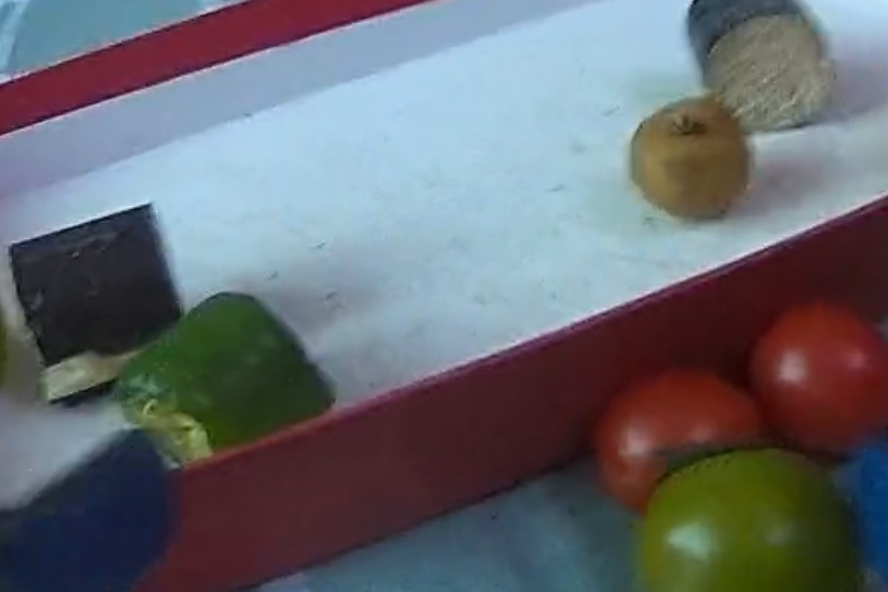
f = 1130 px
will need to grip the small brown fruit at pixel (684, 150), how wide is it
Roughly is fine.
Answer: Around 3 cm
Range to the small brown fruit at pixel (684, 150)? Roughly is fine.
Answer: Around 25 cm
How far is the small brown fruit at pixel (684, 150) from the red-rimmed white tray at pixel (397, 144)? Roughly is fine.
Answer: Around 9 cm
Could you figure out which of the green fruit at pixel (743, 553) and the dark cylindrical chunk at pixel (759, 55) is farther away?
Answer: The dark cylindrical chunk
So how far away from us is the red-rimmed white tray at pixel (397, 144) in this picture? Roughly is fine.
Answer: Around 31 cm
